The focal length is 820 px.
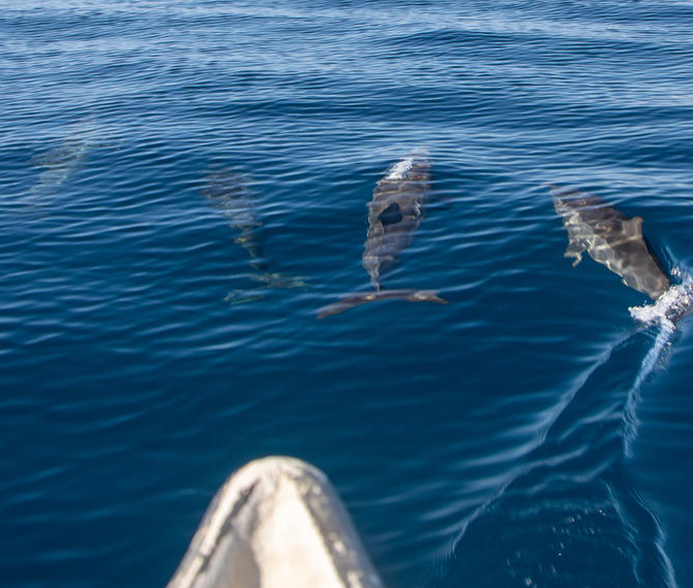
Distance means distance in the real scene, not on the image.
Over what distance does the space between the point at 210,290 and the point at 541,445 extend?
22.7 feet

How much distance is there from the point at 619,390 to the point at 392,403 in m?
3.16

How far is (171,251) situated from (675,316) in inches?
371

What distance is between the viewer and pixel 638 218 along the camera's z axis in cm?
1641

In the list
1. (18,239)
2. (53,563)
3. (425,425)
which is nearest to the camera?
(53,563)

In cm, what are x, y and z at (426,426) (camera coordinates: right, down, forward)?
(106, 177, 1113)

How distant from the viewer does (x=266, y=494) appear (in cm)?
599

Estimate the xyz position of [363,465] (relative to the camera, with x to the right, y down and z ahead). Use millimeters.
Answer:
(205, 2152, 10368)

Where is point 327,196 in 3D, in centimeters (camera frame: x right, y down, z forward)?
(-45, -224, 1895)

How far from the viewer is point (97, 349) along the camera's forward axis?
516 inches

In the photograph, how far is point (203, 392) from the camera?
11967 millimetres

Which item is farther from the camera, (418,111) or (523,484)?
(418,111)

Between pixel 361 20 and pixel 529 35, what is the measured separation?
781 cm

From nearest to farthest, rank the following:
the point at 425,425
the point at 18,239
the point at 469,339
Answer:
the point at 425,425
the point at 469,339
the point at 18,239

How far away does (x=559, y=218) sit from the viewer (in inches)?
687

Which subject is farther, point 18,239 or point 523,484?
point 18,239

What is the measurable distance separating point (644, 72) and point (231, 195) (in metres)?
16.2

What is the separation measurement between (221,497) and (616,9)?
3596 centimetres

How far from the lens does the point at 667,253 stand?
16187mm

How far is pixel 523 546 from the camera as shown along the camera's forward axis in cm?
903

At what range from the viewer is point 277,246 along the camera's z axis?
1673 cm

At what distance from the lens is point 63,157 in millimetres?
22296

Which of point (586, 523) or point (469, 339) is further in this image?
point (469, 339)
